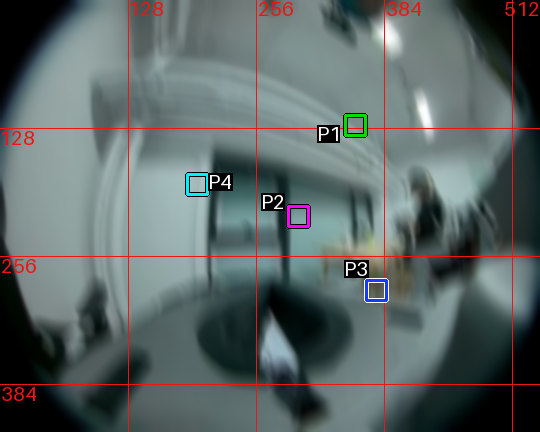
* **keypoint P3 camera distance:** 1.41 m
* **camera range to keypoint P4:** 0.95 m
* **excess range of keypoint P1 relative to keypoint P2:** 0.39 m
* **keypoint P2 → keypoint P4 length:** 1.28 m
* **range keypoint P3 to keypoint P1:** 3.14 m
